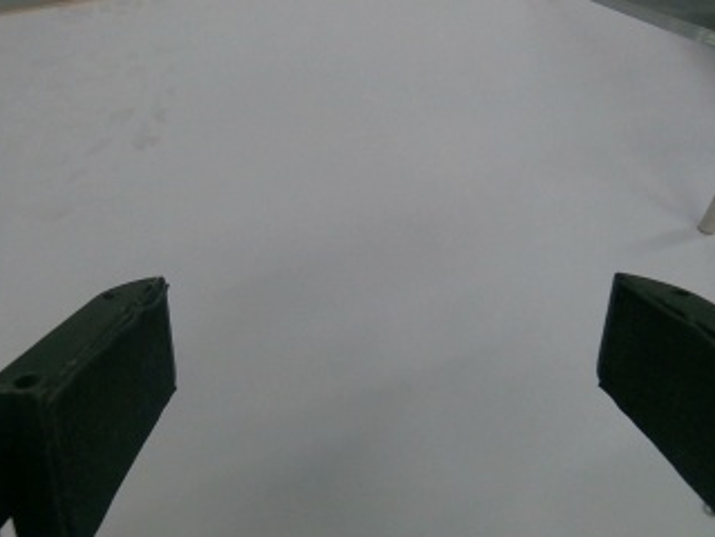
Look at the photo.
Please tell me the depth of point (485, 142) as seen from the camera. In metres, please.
0.23 metres
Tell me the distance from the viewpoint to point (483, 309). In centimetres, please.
17 centimetres
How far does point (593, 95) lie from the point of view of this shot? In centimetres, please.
26 centimetres
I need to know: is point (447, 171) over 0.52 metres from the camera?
No
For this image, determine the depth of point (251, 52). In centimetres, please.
29 centimetres
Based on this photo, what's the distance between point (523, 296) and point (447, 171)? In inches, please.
3 inches
